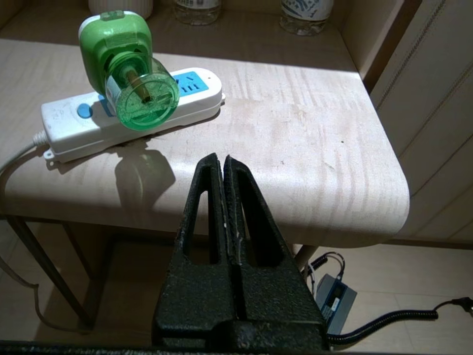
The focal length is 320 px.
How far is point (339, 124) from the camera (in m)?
0.339
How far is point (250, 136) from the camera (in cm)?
32.0
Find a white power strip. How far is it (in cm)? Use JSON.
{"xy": [84, 128], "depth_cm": 26.9}
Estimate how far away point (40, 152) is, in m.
0.293
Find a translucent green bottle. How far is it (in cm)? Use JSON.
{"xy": [130, 78], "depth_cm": 21.5}
